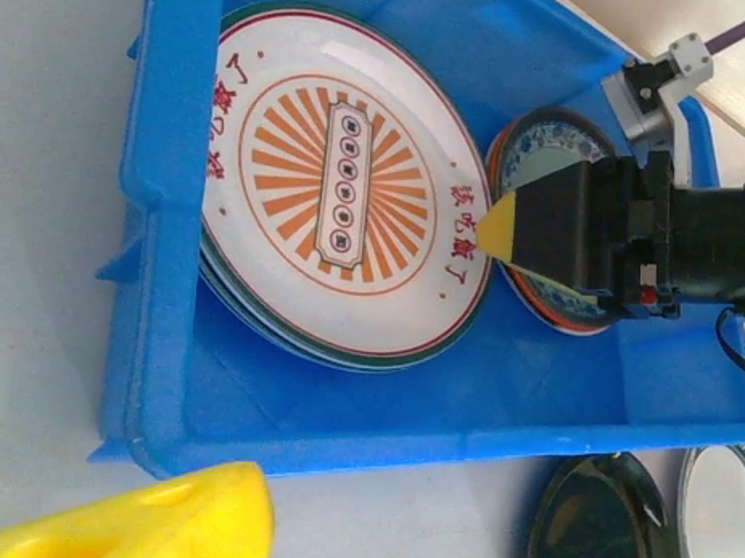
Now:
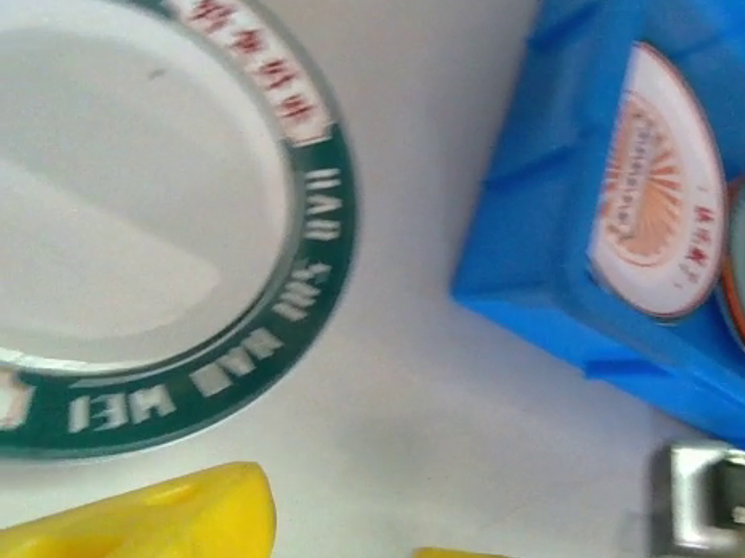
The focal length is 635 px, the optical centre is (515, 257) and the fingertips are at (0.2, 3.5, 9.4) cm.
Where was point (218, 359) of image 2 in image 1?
out of view
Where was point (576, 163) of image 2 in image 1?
[143, 261]
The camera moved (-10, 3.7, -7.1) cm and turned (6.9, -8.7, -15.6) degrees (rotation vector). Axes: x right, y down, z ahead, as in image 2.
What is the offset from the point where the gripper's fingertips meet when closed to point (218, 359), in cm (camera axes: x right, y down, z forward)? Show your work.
Match in image 1: out of view, so can't triangulate
Estimated depth ≈ 22.9 cm
Right of the camera = (x - centre x) · depth / focal length = (218 - 515) · 22.9 / 635 = -10.7 cm
Down from the camera = (y - centre y) · depth / focal length = (359 - 257) · 22.9 / 635 = 3.7 cm
Offset = (right, down, depth) - fingertips = (-10.7, 3.7, 22.9) - (0.2, 3.5, 9.4) = (-10.9, 0.2, 13.5) cm
Between the fingers? no
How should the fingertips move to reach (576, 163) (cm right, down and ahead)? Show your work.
Match in image 1: (143, 261)
Lens distortion: small
With the camera's turn undone = (143, 261) rotated by (-6.9, 8.7, 15.6) degrees = (264, 253)
Parallax in x = 264 - 576 = -312 px
Pixels from centre = 264 - 515 = -251 px
Depth = (focal length · move right - pixels from centre · move ahead) / parallax = (635 · (-10) - (-251) · (-7.1)) / (-312) = (-6350 - 1782.1) / (-312) = -8132.1 / (-312) = 26.1 cm
Right of the camera = (x - centre x) · depth / focal length = (576 - 515) · 26.1 / 635 = 2.5 cm
Down from the camera = (y - centre y) · depth / focal length = (163 - 257) · 26.1 / 635 = -3.9 cm
Offset = (right, down, depth) - fingertips = (2.5, -3.9, 26.1) - (0.2, 3.5, 9.4) = (2.3, -7.4, 16.7) cm
Between the fingers? no
